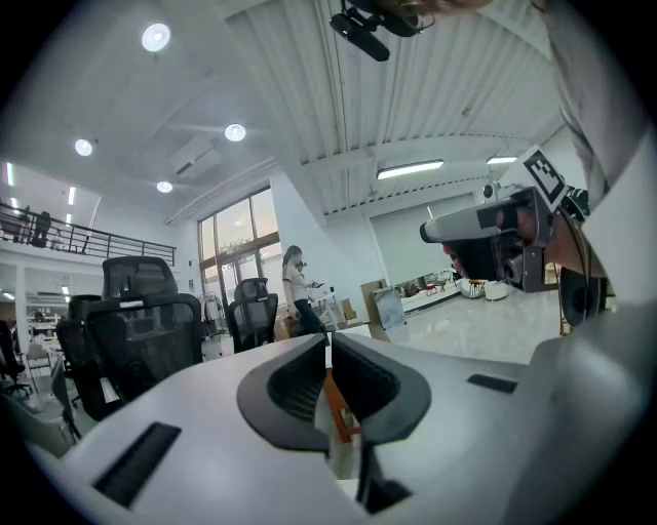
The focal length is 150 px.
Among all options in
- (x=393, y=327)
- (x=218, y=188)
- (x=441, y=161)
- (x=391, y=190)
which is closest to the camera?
(x=441, y=161)

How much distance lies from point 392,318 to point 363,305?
80.8 cm

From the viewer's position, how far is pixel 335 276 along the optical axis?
389.3 cm

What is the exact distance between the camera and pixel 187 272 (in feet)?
15.704

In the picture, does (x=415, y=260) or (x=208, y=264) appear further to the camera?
(x=208, y=264)

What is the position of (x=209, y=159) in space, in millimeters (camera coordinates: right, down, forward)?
(-3644, -3161, 3524)

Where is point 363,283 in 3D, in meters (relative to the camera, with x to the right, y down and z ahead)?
(0.874, 0.534, 3.798)

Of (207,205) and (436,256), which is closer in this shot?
(436,256)

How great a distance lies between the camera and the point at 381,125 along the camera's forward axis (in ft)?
5.170

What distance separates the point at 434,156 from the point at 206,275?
750.7 cm

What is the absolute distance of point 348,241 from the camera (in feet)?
13.058

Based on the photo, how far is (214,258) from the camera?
16.158 ft

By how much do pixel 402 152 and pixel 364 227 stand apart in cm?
209.2

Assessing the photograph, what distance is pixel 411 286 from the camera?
376.1 centimetres

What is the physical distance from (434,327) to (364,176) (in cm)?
305.6

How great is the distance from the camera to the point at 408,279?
12.312 ft

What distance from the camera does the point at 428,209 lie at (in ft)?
12.643

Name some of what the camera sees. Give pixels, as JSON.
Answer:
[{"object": "windows", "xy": [236, 241]}, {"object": "standing person", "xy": [300, 291]}, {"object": "ceiling lights", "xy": [157, 38]}]
